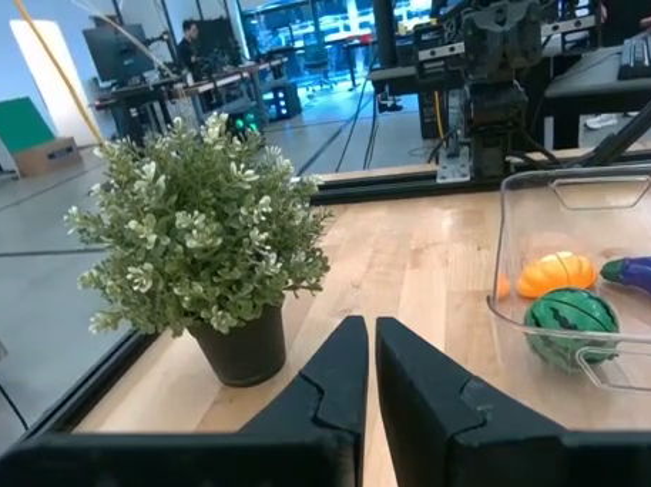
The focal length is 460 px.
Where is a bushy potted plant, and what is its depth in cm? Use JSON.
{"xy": [202, 235], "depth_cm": 28.1}
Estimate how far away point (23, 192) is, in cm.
507.8
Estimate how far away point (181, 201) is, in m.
0.31
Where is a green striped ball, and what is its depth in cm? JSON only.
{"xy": [573, 323], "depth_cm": 32.0}
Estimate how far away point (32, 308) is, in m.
2.55
